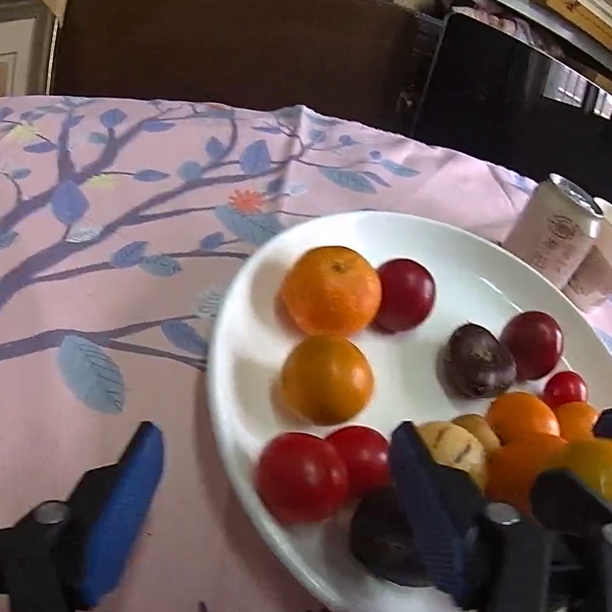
Jaw opening for the red cherry tomato near x=302, y=484 (mm)? Use a full sentence.
The physical width of the red cherry tomato near x=302, y=484 comes out to 29 mm.
For the red cherry tomato near x=302, y=484 and the white plate near x=482, y=285, which is farther from the camera? Use a full sentence.
Of the red cherry tomato near x=302, y=484 and the white plate near x=482, y=285, the more remote from the camera is the white plate.
